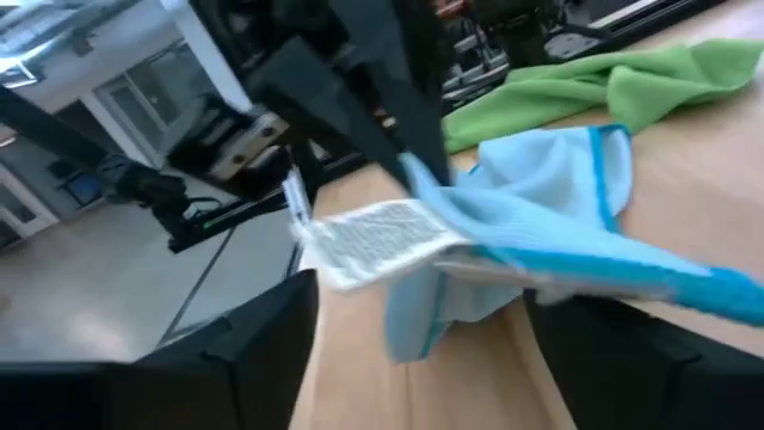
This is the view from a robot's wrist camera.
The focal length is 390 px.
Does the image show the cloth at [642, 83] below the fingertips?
No.
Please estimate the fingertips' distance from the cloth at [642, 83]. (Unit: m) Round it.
0.35 m.
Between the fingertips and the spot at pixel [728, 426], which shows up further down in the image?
The spot at pixel [728, 426].
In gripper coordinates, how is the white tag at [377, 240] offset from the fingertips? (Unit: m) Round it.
0.01 m to the left, 0.02 m up and 0.01 m back.
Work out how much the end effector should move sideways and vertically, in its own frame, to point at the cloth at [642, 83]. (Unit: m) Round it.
0.22 m to the right and 0.05 m up.
